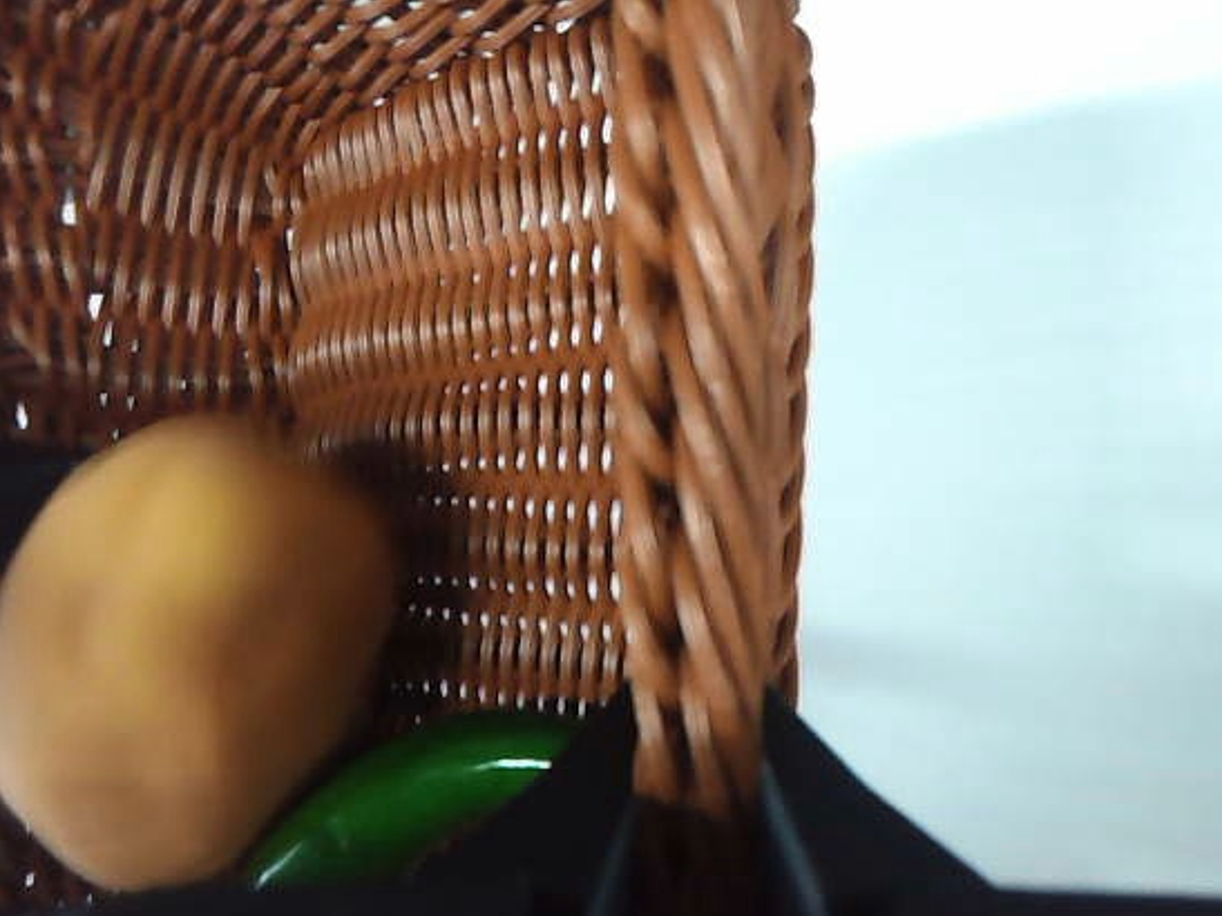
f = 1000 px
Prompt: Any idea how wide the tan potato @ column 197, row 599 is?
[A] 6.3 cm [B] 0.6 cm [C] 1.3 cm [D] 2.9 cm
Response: A

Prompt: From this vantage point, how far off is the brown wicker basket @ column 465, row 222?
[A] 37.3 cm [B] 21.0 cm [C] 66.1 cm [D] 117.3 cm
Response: B

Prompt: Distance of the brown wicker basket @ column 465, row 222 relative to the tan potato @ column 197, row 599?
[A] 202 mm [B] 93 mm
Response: B

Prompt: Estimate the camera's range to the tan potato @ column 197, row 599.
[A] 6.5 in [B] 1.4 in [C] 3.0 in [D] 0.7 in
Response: A

